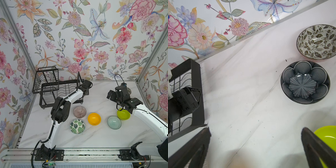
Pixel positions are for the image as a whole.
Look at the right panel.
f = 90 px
Centering the tool tip on the dark blue floral bowl at (x=305, y=82) calls for a sideways translation of 158 mm right.
Along the gripper's pointing direction, the dark blue floral bowl at (x=305, y=82) lies ahead of the fingertips by 189 mm.
